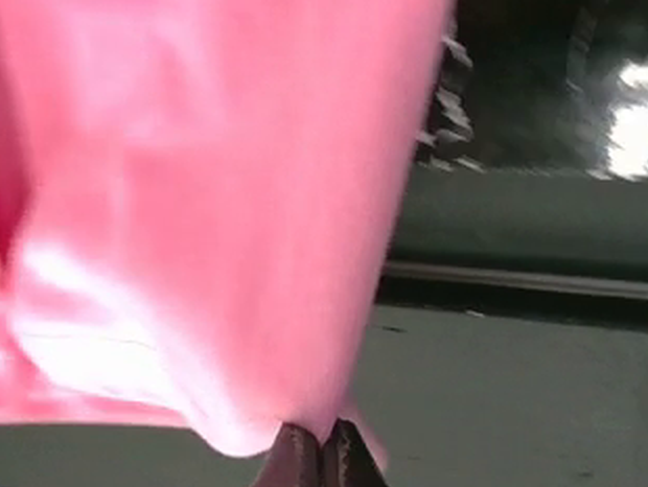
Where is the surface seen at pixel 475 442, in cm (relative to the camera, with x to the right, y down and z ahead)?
(4.7, 6.2, 25.1)

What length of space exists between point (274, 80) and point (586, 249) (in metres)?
0.100

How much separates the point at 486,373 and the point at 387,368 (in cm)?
3.0

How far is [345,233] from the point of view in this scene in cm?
14.1

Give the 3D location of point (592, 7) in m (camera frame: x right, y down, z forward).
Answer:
(0.057, -0.050, 0.179)

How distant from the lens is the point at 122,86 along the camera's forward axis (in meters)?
0.185

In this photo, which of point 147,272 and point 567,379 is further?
point 567,379

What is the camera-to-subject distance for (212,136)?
0.553ft

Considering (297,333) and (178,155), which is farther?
(178,155)

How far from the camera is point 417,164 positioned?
0.695ft

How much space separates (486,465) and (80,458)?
0.162m

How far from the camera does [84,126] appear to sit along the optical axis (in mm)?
190

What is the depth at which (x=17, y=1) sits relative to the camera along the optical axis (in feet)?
0.634

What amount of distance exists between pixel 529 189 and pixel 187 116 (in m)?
0.087

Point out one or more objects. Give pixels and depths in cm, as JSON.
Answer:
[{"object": "pink cloth", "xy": [74, 118], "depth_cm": 19.2}]

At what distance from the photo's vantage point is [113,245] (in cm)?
17.6

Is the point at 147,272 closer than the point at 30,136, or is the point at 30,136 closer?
the point at 147,272

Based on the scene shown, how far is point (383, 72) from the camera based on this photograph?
14.5 centimetres
